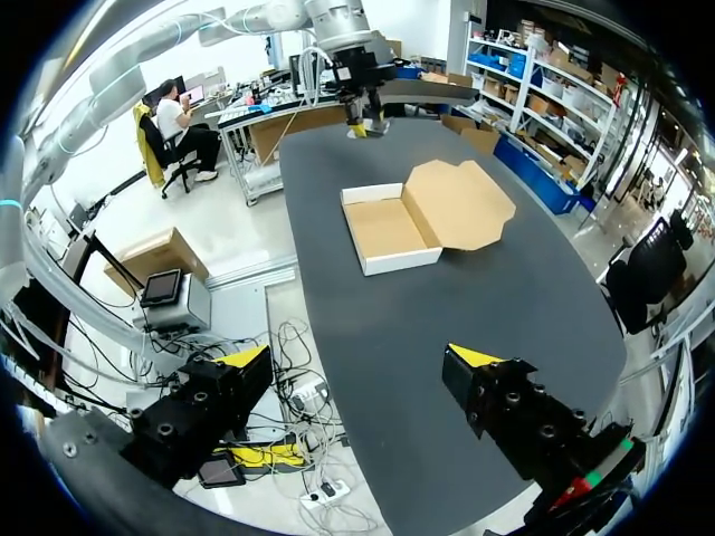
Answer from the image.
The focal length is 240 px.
How far from the camera would you say the box @ [390, 230] is? 0.470 meters.
Compute the depth of the spot at pixel [346, 173] in camera coordinates. 0.590 meters.
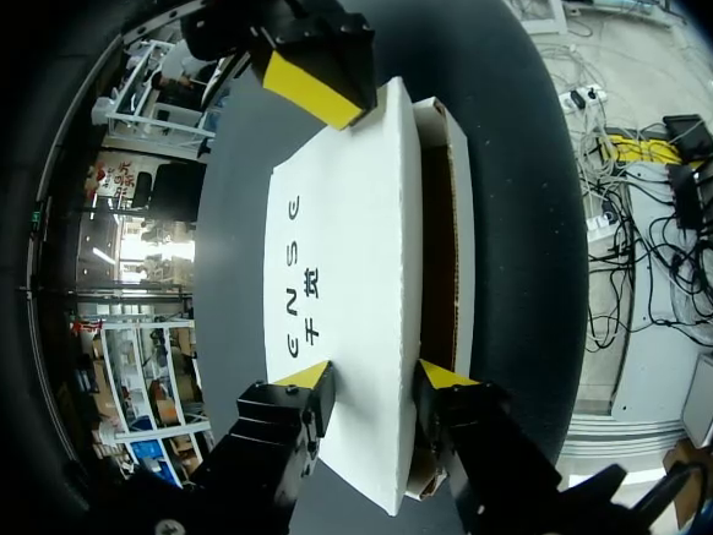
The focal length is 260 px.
How far from the camera would you say the box @ [338, 240] is? 0.124 meters.
Compute the depth of the spot at pixel [297, 273] in camera coordinates. 0.155 meters.
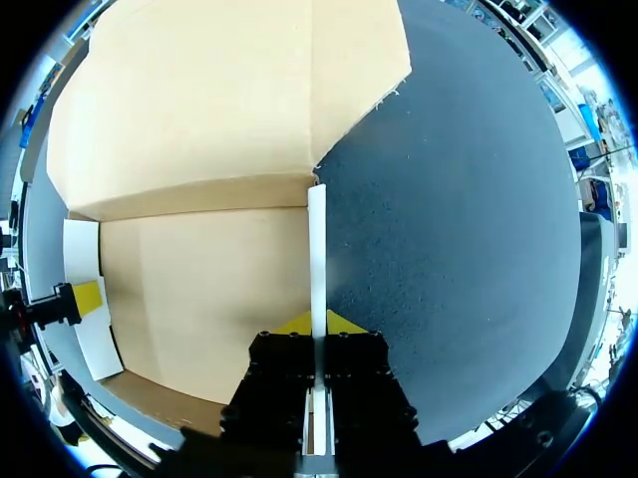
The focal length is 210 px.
How far from the camera would you say the spot at pixel [193, 248] is? 0.108 meters.
Compute the depth of the floor @ [200, 289] in camera coordinates. 0.108 meters.
